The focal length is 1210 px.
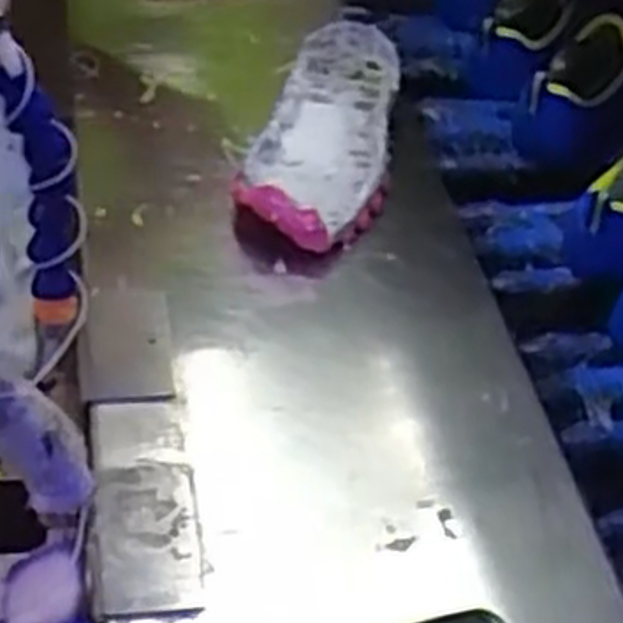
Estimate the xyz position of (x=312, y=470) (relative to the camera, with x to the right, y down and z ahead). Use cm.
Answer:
(0.0, 8.2, 61.7)

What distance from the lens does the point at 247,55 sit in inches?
38.72

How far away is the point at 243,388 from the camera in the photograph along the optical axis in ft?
2.146

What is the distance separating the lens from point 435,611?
0.547 m

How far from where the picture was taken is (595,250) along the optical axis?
80.6cm

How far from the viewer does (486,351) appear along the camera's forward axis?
2.314 ft

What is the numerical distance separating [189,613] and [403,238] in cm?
33.3

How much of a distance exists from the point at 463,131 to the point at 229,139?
22.0cm

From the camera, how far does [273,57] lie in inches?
38.43

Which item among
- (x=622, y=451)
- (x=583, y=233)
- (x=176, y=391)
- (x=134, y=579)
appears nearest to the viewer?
(x=134, y=579)

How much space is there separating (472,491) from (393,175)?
11.33 inches

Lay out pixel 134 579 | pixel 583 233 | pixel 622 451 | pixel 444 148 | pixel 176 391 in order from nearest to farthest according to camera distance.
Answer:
pixel 134 579
pixel 176 391
pixel 622 451
pixel 583 233
pixel 444 148

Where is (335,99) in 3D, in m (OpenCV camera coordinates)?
(0.017, -0.154, 0.882)

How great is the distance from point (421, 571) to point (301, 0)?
26.06 inches

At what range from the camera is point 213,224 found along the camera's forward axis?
76.8 cm

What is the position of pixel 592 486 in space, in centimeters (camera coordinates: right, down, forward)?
(15.8, 9.9, 68.3)

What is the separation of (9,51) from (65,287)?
143 mm

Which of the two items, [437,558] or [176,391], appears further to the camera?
[176,391]

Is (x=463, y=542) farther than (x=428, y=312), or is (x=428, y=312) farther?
(x=428, y=312)

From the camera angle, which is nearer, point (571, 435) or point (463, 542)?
point (463, 542)

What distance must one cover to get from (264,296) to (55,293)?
126mm

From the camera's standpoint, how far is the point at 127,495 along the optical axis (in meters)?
0.583

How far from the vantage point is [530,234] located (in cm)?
86.1
